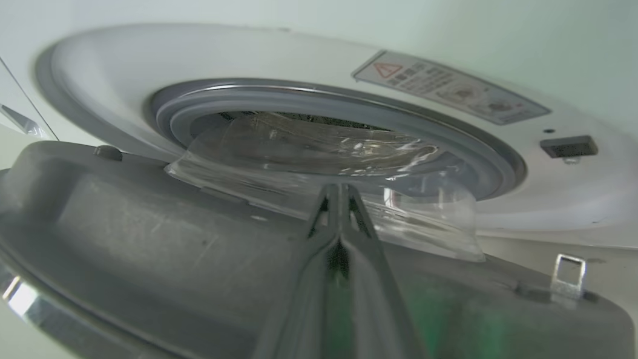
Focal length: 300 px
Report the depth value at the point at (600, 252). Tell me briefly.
It's 18.3 inches away.
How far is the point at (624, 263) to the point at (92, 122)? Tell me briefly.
Best guess: 29.3 inches.
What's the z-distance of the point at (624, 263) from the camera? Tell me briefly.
About 17.6 inches from the camera.
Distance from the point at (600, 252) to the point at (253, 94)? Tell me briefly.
Roughly 24.1 inches in a straight line.
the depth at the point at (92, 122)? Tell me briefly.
Estimated at 10.5 inches.
